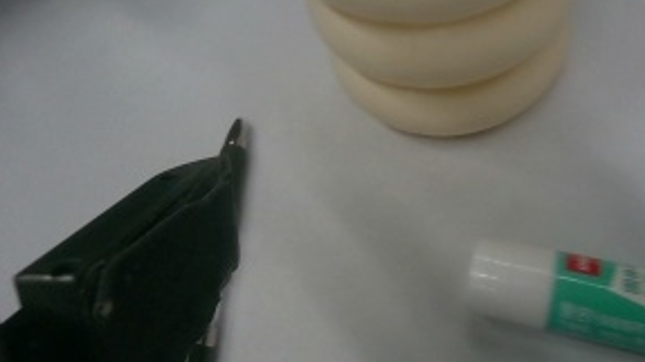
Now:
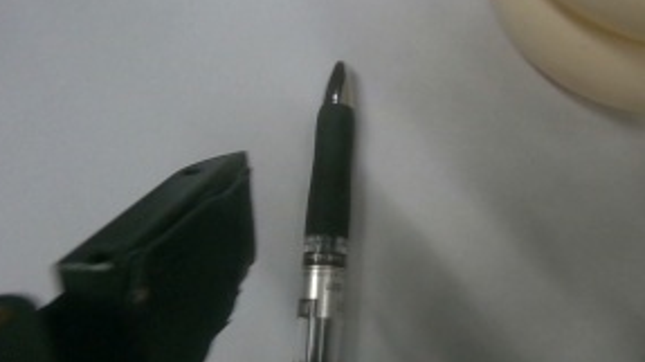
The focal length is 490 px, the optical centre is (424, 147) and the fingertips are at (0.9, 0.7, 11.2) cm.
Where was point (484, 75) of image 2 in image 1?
[337, 122]
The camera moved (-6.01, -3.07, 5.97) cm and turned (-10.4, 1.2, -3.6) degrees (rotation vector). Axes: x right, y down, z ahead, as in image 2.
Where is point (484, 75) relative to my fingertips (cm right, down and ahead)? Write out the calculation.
In image 1: (337, 122)
Lens distortion: small
With the camera's turn undone = (337, 122) rotated by (10.4, -1.2, 3.6) degrees = (328, 25)
Disparity in x = 328 - 484 = -156 px
Pixels from centre = 328 - 424 = -96 px
Depth = (focal length * move right - pixels from centre * move ahead) / disparity = (490 * (-6.01) - (-96) * 5.97) / (-156) = (-2944.9 - (-573.12)) / (-156) = -2371.78 / (-156) = 15.2 cm
Right of the camera = (x - centre x) * depth / focal length = (484 - 424) * 15.2 / 490 = 1.9 cm
Down from the camera = (y - centre y) * depth / focal length = (75 - 147) * 15.2 / 490 = -2.2 cm
From the fingertips = (right, down, depth) - fingertips = (1.9, -2.2, 15.2) - (0.9, 0.7, 11.2) = (1.0, -2.9, 4.0) cm
If I closed now, would that point be between the fingertips? no
